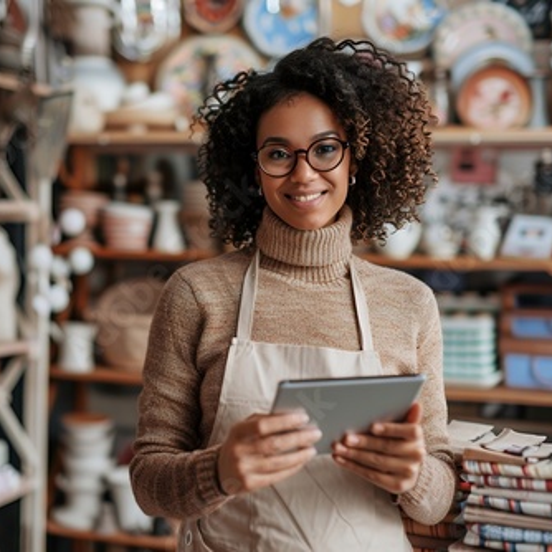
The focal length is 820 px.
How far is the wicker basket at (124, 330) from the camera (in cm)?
268.2
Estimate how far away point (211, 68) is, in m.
2.723
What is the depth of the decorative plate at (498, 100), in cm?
239.3
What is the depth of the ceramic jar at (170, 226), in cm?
264.8
